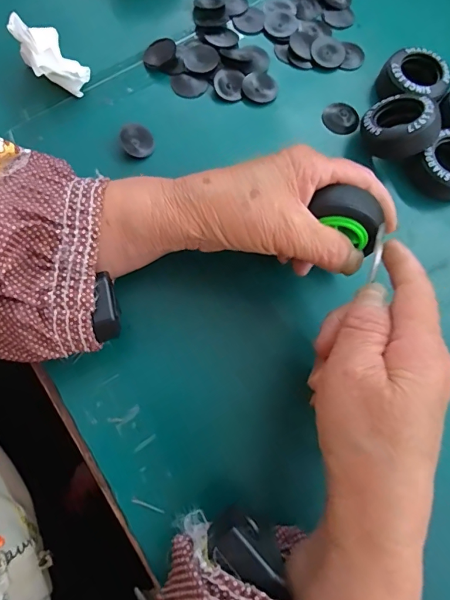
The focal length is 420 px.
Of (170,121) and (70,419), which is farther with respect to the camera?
(170,121)

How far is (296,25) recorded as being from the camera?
33.8 centimetres

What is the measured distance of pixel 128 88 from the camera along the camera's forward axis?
31.0 centimetres

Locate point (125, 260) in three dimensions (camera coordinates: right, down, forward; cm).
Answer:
(-5.8, -2.4, 23.8)

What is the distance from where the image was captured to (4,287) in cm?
19.5

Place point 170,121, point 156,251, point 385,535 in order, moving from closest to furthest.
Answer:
point 385,535
point 156,251
point 170,121

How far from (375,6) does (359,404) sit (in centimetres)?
36.8

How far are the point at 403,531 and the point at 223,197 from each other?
0.16m

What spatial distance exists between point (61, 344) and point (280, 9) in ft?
1.08

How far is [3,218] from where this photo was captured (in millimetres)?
191

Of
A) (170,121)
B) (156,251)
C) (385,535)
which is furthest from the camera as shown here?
(170,121)

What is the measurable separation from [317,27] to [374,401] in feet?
1.04

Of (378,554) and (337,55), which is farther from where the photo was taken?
(337,55)

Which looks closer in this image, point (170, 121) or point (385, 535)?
point (385, 535)

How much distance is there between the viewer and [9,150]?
217mm

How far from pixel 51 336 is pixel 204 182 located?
112 mm

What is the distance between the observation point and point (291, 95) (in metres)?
0.32

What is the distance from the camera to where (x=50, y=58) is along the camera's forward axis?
275 millimetres

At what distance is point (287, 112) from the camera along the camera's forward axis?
0.32 meters

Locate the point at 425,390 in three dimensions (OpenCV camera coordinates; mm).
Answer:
(81, 36, 186)

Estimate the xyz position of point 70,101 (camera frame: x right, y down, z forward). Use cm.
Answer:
(-12.1, -15.5, 30.0)

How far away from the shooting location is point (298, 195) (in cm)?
22.5

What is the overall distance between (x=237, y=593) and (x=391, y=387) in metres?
0.11
